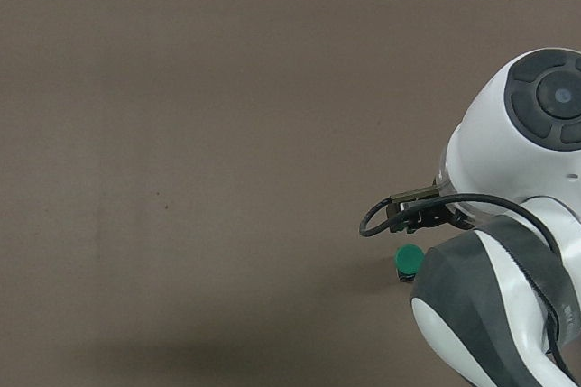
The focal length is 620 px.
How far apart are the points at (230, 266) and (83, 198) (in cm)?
22.4
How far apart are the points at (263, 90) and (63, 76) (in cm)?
28.4
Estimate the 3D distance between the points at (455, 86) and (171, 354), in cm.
54.6
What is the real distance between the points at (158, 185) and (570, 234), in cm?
64.6
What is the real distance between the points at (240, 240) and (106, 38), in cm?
34.8
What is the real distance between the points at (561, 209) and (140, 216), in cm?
63.7
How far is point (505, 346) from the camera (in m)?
0.375
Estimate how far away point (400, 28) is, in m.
0.886
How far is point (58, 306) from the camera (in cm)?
84.0
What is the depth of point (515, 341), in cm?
37.7
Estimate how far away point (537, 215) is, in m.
0.400
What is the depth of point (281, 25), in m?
0.884
